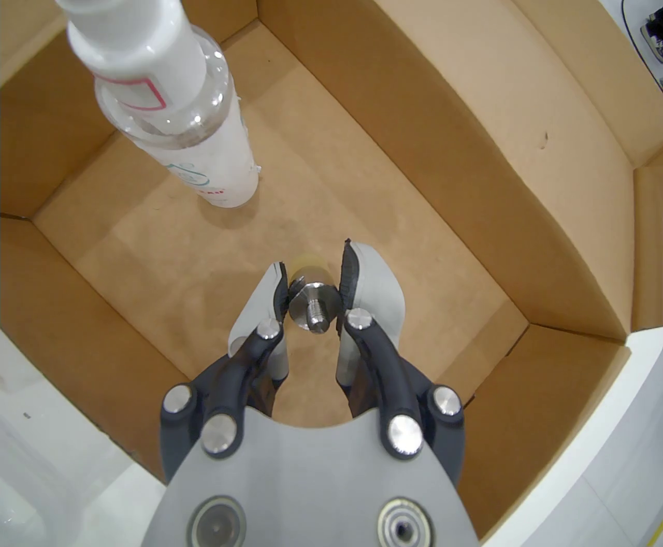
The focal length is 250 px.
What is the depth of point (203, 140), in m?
0.08
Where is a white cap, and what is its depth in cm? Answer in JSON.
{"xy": [142, 52], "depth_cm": 5.0}
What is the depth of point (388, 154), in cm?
17.2
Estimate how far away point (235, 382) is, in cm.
6.9
